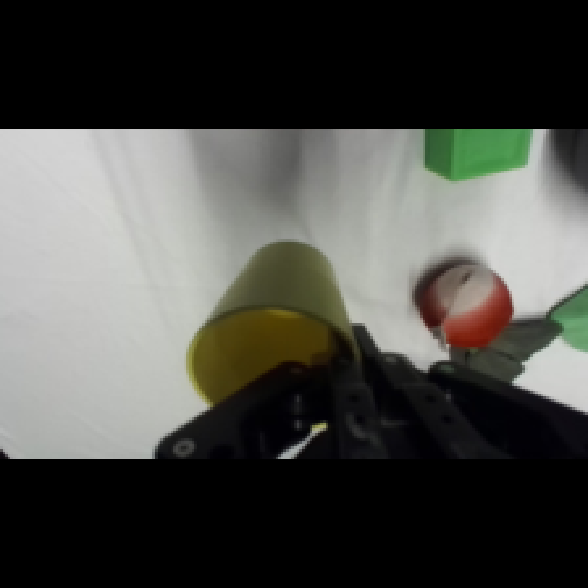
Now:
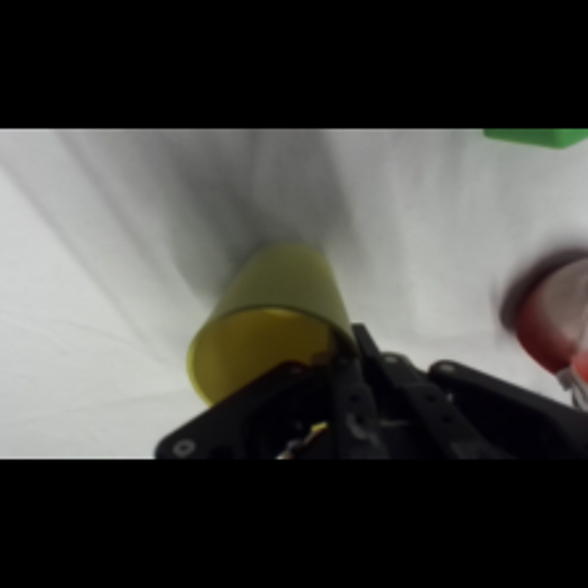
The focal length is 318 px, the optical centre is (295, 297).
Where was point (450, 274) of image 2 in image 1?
[387, 252]
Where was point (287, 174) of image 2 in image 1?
[300, 153]
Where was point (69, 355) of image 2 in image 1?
[110, 237]
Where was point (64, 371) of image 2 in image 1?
[101, 248]
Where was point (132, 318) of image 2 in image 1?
[166, 222]
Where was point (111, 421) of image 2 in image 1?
[121, 299]
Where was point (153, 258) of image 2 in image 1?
[196, 182]
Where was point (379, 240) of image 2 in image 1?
[347, 214]
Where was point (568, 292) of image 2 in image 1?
[452, 279]
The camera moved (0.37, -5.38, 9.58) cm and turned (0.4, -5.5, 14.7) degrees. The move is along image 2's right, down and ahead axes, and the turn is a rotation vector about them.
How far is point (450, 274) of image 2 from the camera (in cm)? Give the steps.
Same point in image 1: (387, 252)
Lens distortion: small
With the camera's turn undone = (387, 252) rotated by (-0.4, 5.5, -14.7) degrees = (406, 226)
Parallax in y = 226 − 274 = -48 px
Pixels from centre = 226 − 297 = -71 px
Depth = (focal length × move down − pixels from centre × move ahead) / parallax = (318 × (-5.38) − (-71) × 9.58) / (-48) = (-1710.84 − (-680.18)) / (-48) = -1030.66 / (-48) = 21.5 cm
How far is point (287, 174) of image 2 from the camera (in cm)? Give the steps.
Same point in image 1: (300, 153)
Lens distortion: small
With the camera's turn undone = (300, 153) rotated by (-0.4, 5.5, -14.7) degrees = (294, 155)
Parallax in y = 155 − 174 = -19 px
Pixels from centre = 155 − 297 = -142 px
Depth = (focal length × move down − pixels from centre × move ahead) / parallax = (318 × (-5.38) − (-142) × 9.58) / (-19) = (-1710.84 − (-1360.36)) / (-19) = -350.48 / (-19) = 18.4 cm
